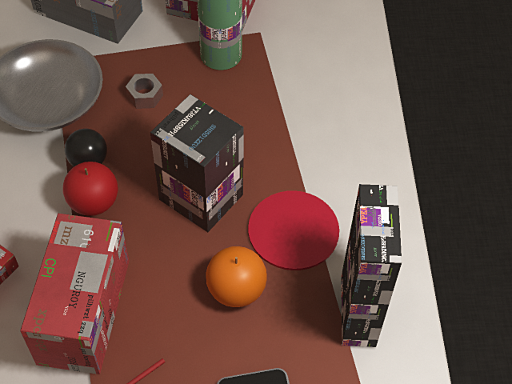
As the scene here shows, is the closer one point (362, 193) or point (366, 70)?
point (362, 193)

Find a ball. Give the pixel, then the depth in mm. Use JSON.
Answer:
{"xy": [86, 147], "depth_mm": 1020}

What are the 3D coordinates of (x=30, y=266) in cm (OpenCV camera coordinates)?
(-24.7, 8.1, 98.8)

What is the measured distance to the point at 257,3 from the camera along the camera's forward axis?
1217 millimetres

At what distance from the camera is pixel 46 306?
0.87 meters

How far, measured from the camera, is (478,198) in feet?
6.69

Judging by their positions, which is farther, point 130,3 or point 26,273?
point 130,3

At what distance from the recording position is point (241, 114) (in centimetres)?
110.7

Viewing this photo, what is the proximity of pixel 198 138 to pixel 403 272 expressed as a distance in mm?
271

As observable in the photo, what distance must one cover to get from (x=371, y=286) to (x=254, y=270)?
0.478 feet

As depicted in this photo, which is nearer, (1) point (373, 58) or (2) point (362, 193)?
(2) point (362, 193)

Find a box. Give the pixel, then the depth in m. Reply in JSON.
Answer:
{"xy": [76, 294], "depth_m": 0.874}

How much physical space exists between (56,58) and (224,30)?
22.0 cm

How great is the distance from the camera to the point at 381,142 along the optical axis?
1089 millimetres

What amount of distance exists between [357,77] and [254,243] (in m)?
0.28

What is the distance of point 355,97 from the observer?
3.702 ft

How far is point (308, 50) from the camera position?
3.841 feet

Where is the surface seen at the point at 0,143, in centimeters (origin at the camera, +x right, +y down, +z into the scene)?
(-30.6, -5.8, 108.0)

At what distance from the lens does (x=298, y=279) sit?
0.98 meters
